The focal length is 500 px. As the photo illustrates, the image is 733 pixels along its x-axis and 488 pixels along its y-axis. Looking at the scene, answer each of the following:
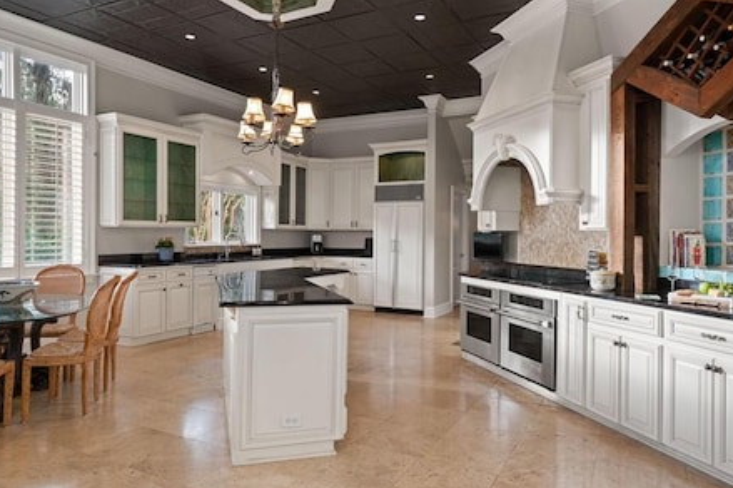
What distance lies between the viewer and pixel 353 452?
125 inches

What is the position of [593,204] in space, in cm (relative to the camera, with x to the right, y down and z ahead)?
(192, -33, 417)

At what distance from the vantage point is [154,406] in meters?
3.96

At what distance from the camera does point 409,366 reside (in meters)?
5.16

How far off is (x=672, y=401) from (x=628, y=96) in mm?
2242

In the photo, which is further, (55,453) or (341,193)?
(341,193)

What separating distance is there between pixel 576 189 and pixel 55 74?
5755mm

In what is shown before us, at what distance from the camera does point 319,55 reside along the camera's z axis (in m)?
6.03

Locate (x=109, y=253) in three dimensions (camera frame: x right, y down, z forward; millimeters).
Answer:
(-3152, 107, 6221)

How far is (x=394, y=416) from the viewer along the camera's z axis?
377 cm

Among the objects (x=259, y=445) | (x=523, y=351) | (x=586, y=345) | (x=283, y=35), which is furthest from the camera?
(x=283, y=35)

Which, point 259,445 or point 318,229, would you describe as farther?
point 318,229

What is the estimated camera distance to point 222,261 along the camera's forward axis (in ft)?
22.9

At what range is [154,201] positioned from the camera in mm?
6442

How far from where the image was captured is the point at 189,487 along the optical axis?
8.96 feet

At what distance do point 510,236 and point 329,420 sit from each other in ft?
11.0

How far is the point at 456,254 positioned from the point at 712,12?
6.03 metres

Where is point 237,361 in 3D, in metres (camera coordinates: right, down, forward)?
(-0.76, 0.69, 2.99)

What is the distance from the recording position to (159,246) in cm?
654

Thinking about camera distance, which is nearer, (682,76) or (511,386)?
(682,76)

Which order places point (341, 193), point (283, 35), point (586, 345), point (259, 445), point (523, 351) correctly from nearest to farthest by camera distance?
1. point (259, 445)
2. point (586, 345)
3. point (523, 351)
4. point (283, 35)
5. point (341, 193)

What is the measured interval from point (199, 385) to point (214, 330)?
247 cm

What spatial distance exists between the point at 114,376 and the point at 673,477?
14.3 feet
